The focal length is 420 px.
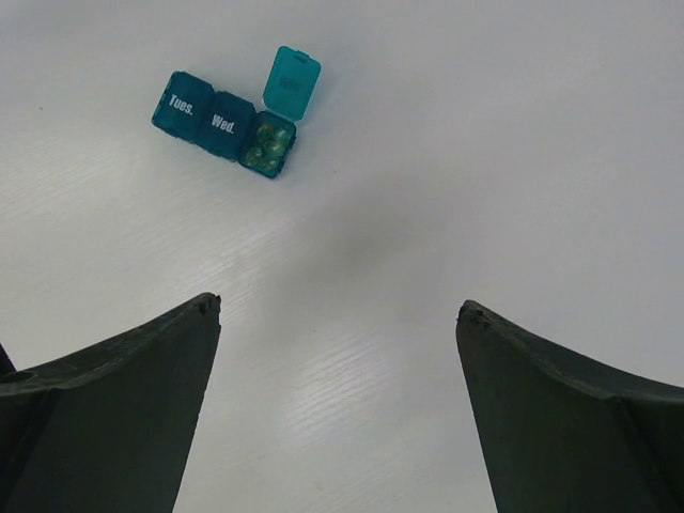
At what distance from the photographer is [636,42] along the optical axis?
30.9 cm

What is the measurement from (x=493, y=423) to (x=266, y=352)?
8.18 inches

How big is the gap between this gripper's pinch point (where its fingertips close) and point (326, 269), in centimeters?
14.7

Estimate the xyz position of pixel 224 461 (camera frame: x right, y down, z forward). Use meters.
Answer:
(-0.084, 0.146, 0.295)

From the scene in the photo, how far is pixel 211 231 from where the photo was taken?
0.948 feet

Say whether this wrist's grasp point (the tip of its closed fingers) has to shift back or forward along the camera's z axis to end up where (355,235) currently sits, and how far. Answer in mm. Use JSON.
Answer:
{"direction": "forward", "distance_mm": 147}

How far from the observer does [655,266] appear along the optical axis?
1.037ft

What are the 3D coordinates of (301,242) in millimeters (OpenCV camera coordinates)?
(-29, -10, 294)

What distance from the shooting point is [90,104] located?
0.918 feet

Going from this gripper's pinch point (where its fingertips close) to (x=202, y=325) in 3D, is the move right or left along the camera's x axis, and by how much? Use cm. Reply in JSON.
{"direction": "left", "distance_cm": 4.2}

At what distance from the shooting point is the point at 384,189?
297 mm

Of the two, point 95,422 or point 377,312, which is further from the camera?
point 377,312

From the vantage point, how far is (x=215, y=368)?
29.2 centimetres

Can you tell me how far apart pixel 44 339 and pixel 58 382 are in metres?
0.262

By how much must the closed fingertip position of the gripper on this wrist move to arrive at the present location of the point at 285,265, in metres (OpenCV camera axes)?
(-0.038, -0.011, 0.144)

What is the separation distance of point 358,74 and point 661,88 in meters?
0.229

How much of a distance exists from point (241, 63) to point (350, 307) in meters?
0.185

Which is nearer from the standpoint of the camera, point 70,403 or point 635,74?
point 70,403

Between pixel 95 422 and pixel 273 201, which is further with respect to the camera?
pixel 273 201

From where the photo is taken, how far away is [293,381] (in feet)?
0.973

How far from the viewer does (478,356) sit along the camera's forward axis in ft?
0.405

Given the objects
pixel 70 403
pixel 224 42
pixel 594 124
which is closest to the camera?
pixel 70 403

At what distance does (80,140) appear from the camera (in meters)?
0.280

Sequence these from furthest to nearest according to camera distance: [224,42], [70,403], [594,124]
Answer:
[594,124]
[224,42]
[70,403]

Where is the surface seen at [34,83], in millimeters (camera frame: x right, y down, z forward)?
(-206, -115, 277)

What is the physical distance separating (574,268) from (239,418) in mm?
268

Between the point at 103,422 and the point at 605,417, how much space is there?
3.47 inches
